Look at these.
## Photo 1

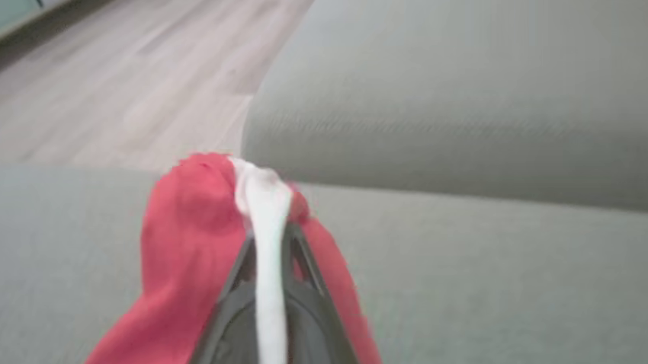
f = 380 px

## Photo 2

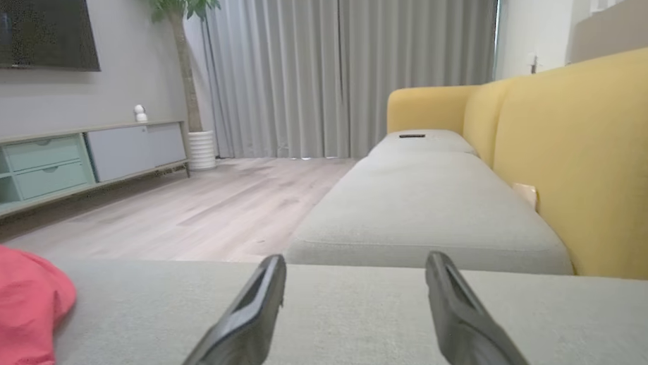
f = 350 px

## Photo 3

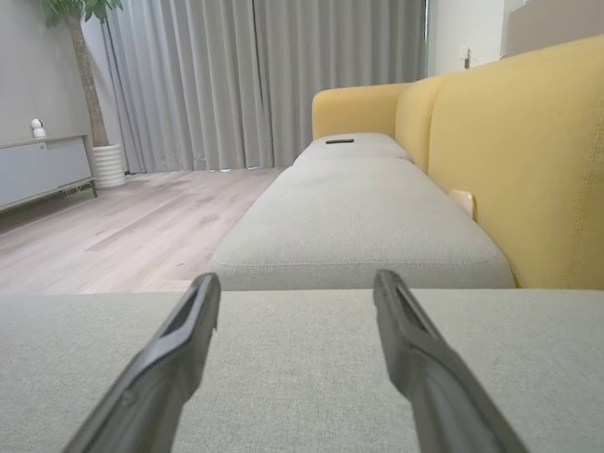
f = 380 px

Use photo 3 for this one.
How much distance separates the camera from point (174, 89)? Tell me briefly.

About 374 centimeters.

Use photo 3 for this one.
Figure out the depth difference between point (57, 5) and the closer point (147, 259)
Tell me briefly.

Just about 127 centimeters.

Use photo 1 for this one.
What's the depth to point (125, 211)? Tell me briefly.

Somewhere near 30 centimeters.

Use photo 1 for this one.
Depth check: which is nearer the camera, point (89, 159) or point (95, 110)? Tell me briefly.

The closer one is point (89, 159).

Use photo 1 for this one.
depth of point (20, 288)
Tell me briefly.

Its depth is about 24 centimeters.

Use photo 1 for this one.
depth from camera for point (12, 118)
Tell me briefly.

Estimated at 129 centimeters.

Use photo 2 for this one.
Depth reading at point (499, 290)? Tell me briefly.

Maybe 38 centimeters.

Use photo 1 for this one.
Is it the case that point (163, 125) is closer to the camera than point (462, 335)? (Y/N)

N

